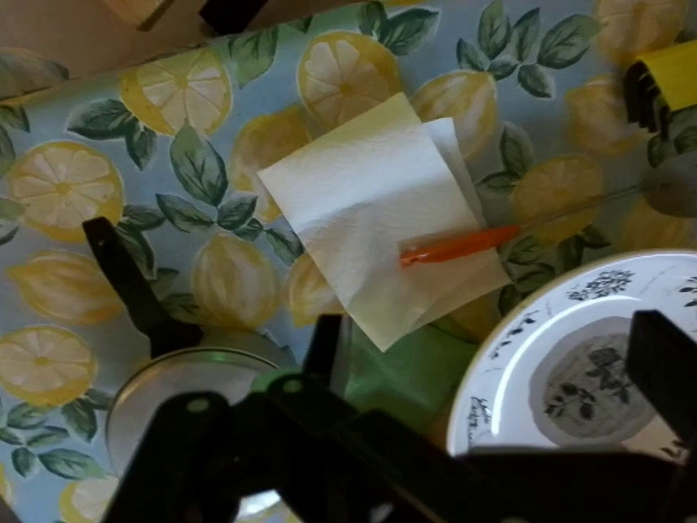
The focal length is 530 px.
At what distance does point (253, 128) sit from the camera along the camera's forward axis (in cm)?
40.7

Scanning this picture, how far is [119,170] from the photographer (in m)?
0.41

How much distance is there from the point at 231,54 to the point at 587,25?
26.8 cm

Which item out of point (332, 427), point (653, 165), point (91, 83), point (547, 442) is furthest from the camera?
point (547, 442)

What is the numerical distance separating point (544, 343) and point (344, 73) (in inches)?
11.63

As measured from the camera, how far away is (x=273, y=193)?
0.42m

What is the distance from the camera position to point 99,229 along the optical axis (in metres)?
0.38

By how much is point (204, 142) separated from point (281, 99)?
0.217 feet

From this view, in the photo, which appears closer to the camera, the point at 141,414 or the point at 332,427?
the point at 332,427

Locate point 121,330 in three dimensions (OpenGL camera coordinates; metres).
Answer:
(-0.188, -0.058, -0.459)

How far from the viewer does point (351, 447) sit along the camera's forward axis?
0.09 metres

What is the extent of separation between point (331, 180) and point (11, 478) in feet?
1.31

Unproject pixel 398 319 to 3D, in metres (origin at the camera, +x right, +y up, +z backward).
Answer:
(0.043, -0.049, -0.446)

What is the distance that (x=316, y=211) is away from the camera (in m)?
0.43

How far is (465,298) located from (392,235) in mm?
86

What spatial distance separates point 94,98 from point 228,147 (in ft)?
0.32

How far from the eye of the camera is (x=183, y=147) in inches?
16.12

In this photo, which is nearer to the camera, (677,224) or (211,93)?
(211,93)

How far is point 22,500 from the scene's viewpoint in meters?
0.52

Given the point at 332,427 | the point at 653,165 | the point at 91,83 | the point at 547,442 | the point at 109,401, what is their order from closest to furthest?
the point at 332,427
the point at 91,83
the point at 653,165
the point at 109,401
the point at 547,442

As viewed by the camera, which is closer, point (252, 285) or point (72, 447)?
point (252, 285)

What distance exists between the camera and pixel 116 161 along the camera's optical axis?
41.0 centimetres

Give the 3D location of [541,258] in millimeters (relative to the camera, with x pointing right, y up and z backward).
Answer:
(172, 2, -462)
